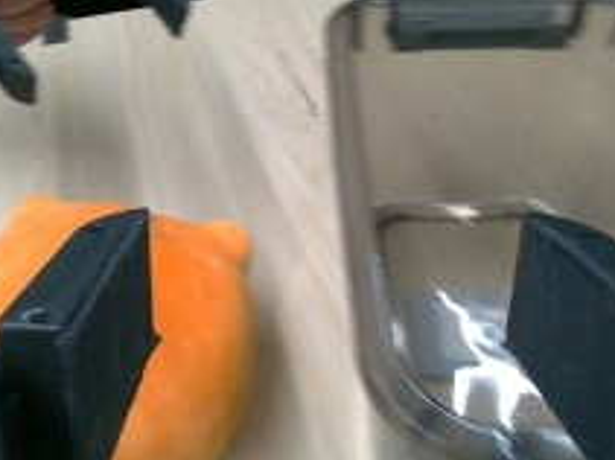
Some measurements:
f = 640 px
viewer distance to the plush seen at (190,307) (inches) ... 9
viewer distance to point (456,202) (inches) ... 16
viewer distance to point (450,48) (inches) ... 13
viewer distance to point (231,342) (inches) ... 10
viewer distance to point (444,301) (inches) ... 14
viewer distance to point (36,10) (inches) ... 14
